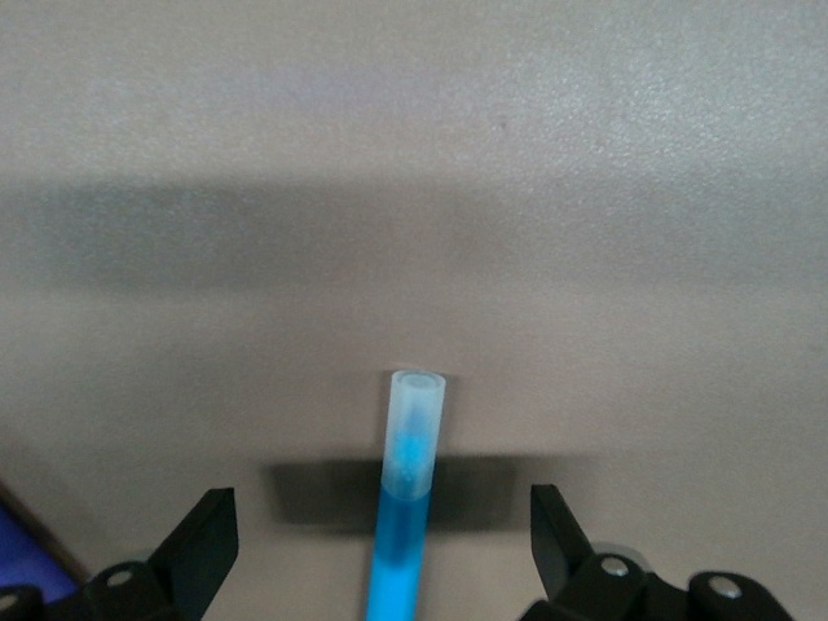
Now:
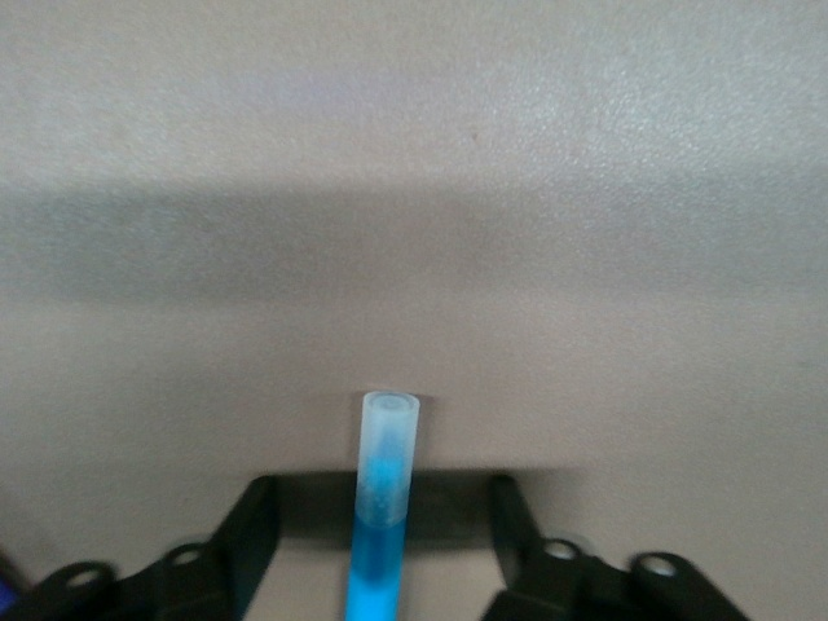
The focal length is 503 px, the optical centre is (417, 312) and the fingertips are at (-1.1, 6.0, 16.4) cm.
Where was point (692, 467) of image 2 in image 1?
[705, 447]
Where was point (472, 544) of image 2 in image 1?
[491, 525]
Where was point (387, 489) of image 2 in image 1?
[414, 464]
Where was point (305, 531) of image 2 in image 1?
[324, 515]
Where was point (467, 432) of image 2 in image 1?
[490, 411]
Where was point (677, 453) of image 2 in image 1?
[690, 433]
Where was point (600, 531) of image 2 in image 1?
[616, 508]
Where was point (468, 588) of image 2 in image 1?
[486, 570]
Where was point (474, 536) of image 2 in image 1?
[493, 517]
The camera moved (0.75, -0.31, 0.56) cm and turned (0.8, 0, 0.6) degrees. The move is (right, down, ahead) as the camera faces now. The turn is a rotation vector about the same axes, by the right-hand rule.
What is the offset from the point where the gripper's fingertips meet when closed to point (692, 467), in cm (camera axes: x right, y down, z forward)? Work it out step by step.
Match in image 1: (705, 447)
Lens distortion: small, but the shift is too small to rely on once the turn is undone
Depth ≈ 14.6 cm
Right of the camera ≈ 8.1 cm
Down from the camera ≈ 4.6 cm
From the fingertips = (right, down, depth) - fingertips = (8.1, 4.6, 14.6) - (-1.1, 6.0, 16.4) = (9.2, -1.4, -1.8) cm
Is that point where the fingertips would close? no
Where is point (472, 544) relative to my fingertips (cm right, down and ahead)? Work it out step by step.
Match in image 1: (491, 525)
Lens distortion: small
Without the rotation = (491, 525) rotated by (-0.8, 0, -0.6) degrees = (494, 533)
Shift in x = 494 - 472 = 22 px
Pixels from centre = 494 - 417 = 77 px
Depth = (focal length × move right - pixels from centre × move ahead) / shift = (503 × 0.75 - 77 × 0.56) / 22 = (377.25 - 43.12) / 22 = 334.13 / 22 = 15.2 cm
Right of the camera = (x - centre x) × depth / focal length = (472 - 417) × 15.2 / 503 = 1.7 cm
Down from the camera = (y - centre y) × depth / focal length = (544 - 312) × 15.2 / 503 = 7.0 cm
From the fingertips = (right, down, depth) - fingertips = (1.7, 7.0, 15.2) - (-1.1, 6.0, 16.4) = (2.8, 1.0, -1.2) cm
Is that point where the fingertips would close? maybe
